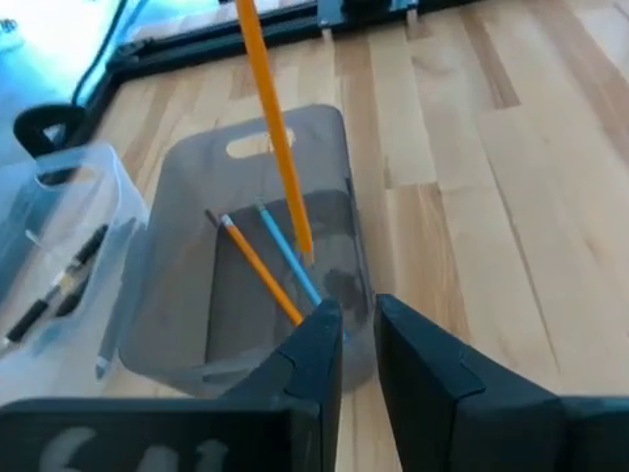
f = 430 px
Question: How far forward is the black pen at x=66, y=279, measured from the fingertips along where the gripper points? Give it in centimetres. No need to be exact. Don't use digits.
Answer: twenty-four centimetres

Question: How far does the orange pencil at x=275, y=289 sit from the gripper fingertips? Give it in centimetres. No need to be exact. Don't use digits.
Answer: twenty-two centimetres

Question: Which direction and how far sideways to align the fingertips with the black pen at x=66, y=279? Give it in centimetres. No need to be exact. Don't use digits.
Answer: twenty-three centimetres left

